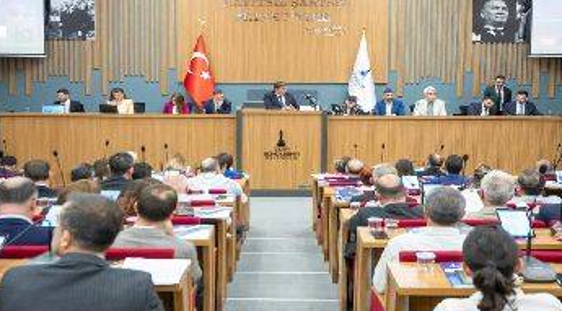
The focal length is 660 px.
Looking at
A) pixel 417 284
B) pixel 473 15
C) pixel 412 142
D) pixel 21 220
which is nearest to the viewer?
pixel 417 284

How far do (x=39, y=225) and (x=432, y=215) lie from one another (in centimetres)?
219

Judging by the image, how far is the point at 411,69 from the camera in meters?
12.6

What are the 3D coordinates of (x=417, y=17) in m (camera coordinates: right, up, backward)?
(2.61, 2.64, -12.44)

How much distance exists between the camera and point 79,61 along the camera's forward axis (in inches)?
496

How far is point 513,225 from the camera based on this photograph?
3842mm

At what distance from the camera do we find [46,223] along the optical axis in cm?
395

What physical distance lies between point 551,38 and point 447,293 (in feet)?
33.5

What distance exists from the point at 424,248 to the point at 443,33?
384 inches

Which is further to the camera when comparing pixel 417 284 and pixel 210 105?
pixel 210 105

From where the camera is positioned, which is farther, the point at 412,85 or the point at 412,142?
the point at 412,85

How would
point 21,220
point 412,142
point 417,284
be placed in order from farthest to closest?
1. point 412,142
2. point 21,220
3. point 417,284

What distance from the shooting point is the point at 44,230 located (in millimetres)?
3675

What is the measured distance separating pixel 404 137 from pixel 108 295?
7.73 metres

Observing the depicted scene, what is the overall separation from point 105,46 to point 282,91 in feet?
13.1

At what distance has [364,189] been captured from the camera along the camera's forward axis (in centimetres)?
600

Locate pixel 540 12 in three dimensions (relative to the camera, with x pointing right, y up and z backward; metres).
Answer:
(4.73, 2.62, -11.89)

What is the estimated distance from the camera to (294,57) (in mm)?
12461

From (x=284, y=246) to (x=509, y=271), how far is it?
4.57 meters

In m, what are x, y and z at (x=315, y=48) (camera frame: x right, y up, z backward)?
(0.65, 2.05, -12.44)

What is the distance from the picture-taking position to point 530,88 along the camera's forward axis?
12.7 meters

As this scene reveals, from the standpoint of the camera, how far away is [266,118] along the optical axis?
31.2 feet

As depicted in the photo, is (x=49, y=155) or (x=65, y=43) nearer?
(x=49, y=155)
